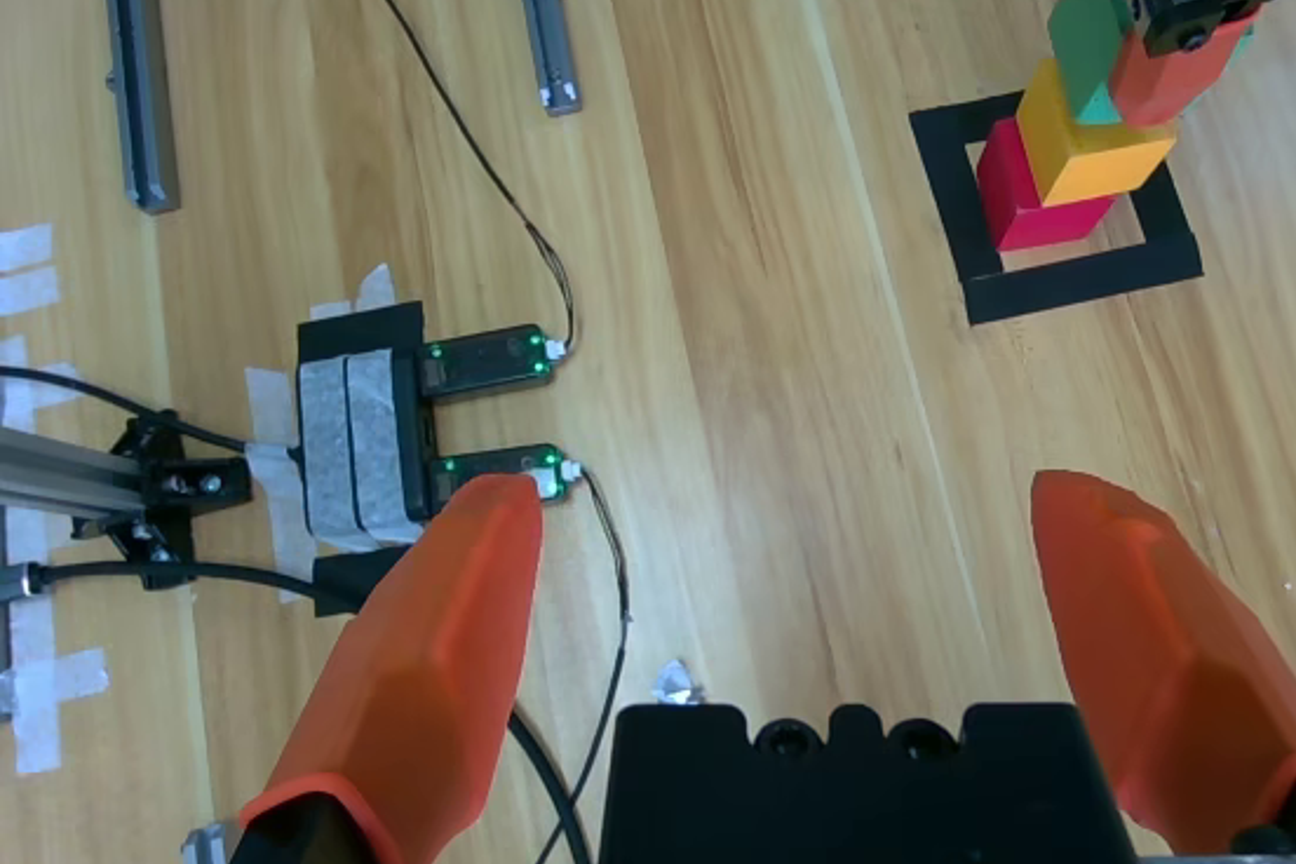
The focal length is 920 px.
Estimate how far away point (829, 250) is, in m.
0.398
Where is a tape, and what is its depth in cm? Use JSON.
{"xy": [24, 247], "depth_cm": 41.4}
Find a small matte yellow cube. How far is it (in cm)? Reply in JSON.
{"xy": [1083, 163], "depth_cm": 31.9}
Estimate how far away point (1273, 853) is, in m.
0.084
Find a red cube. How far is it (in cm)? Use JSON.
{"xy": [1020, 221], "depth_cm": 36.6}
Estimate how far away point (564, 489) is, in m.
0.375
